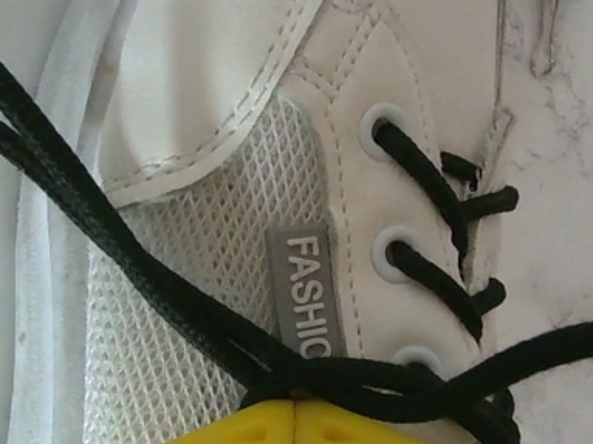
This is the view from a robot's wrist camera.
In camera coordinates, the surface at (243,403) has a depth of 8.9 centimetres.
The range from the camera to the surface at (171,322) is 9.0 centimetres.
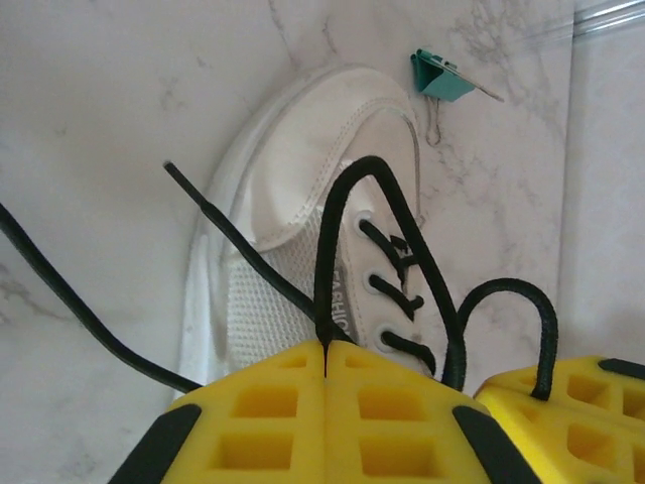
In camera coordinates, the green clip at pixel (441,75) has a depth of 25.1 centimetres.
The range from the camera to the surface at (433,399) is 6.6 centimetres.
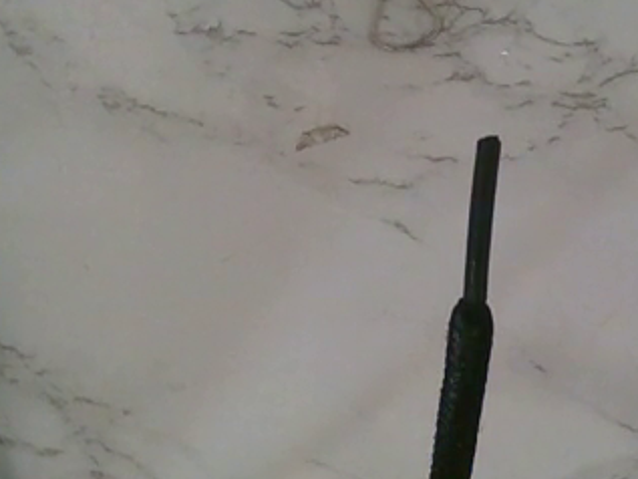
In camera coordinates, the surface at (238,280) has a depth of 22.1 centimetres.
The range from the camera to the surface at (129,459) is 22.4 centimetres.
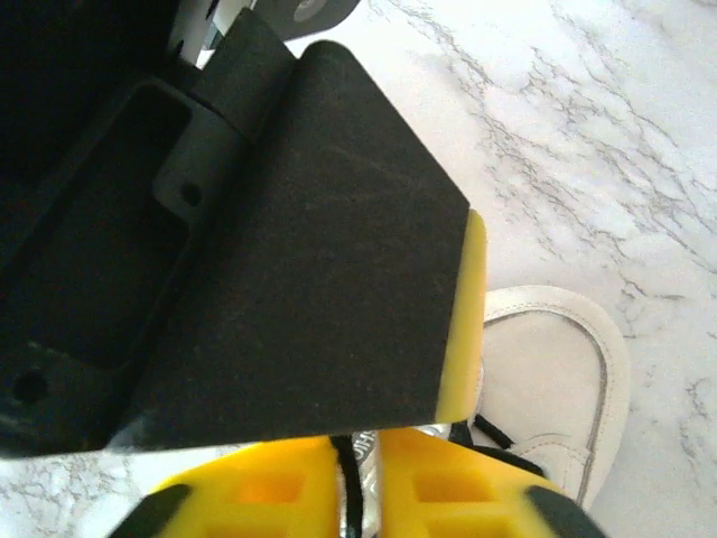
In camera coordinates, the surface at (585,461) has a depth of 13.8 centimetres.
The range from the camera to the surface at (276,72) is 6.3 centimetres.
